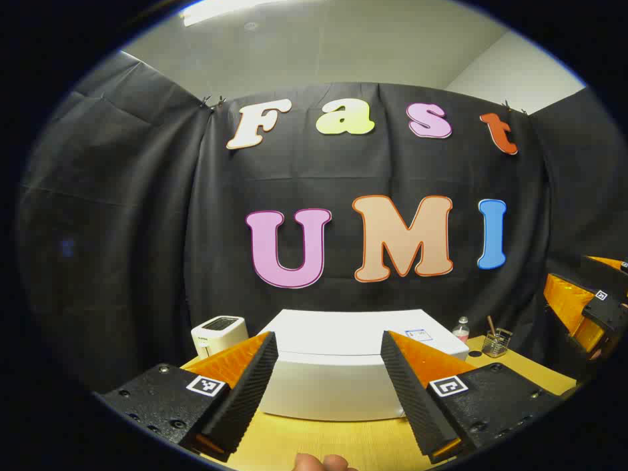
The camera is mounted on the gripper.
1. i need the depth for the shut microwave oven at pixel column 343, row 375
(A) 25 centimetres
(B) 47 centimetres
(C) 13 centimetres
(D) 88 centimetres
A
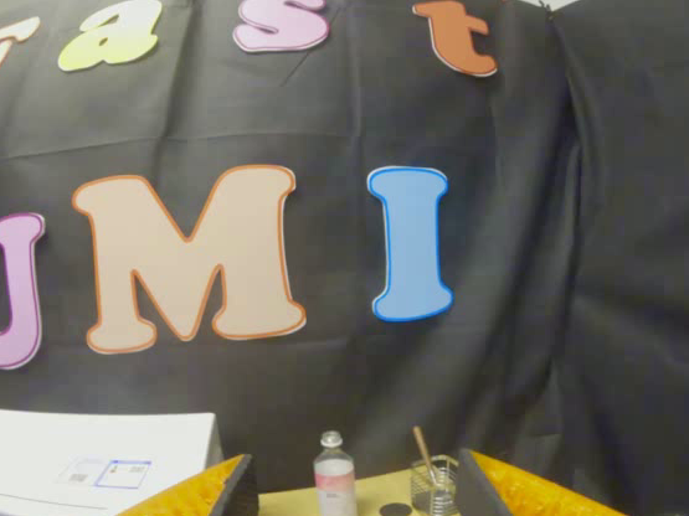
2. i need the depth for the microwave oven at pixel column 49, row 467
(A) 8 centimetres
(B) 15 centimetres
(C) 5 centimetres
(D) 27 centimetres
D
